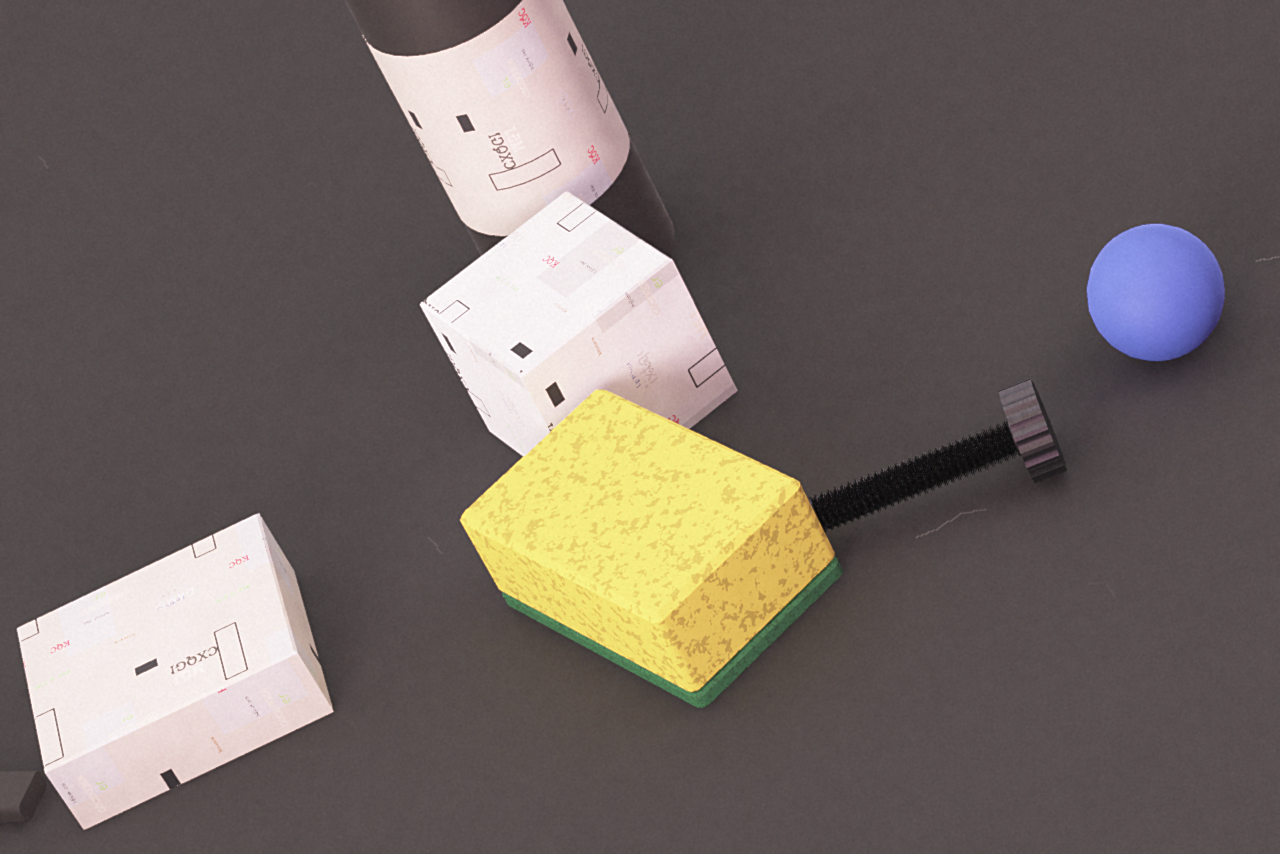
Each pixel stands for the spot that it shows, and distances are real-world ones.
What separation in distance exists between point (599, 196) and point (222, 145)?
0.225m

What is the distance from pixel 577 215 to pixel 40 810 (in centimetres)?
24.4

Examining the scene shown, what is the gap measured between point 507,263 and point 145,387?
18.1 cm

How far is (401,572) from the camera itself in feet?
4.481

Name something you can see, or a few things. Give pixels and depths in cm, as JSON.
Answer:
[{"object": "bolt", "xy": [953, 461], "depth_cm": 128.0}]

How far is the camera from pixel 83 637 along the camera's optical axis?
135.6 cm

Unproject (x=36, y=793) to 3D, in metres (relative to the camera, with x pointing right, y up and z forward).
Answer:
(-0.183, -0.111, 1.350)

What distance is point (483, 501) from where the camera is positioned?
131.2 centimetres

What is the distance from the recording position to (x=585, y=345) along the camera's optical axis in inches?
52.26

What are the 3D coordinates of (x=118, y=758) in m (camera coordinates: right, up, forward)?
(-0.155, -0.098, 1.320)

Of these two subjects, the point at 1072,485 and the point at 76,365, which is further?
the point at 76,365

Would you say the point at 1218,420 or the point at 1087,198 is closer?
the point at 1218,420

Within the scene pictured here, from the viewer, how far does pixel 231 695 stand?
1.316 m

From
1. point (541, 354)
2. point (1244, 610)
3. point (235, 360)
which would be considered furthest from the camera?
point (235, 360)

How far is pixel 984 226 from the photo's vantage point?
4.529 ft

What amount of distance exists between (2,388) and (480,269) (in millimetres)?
231

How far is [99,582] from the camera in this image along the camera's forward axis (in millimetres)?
1420

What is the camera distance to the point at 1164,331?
127.9cm
